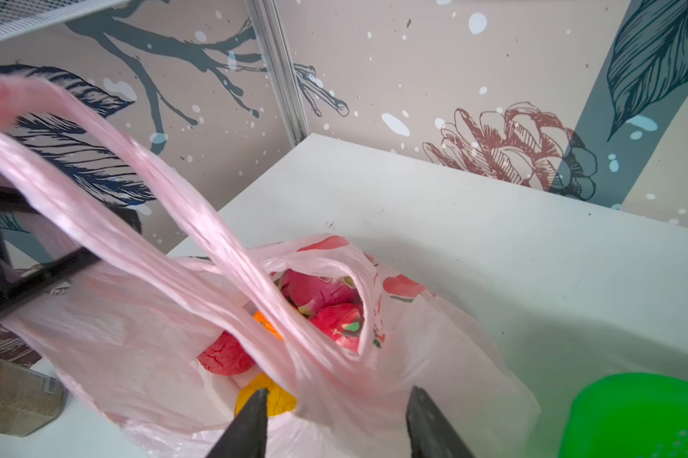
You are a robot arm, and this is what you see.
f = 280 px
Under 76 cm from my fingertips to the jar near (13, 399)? yes
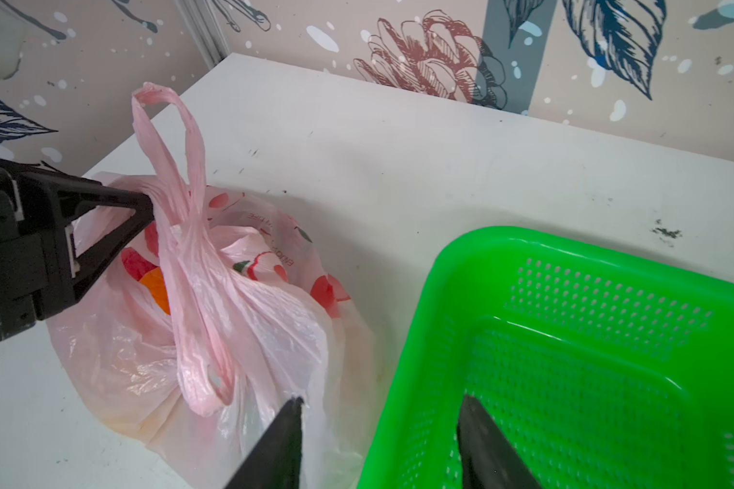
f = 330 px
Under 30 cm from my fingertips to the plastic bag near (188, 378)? yes
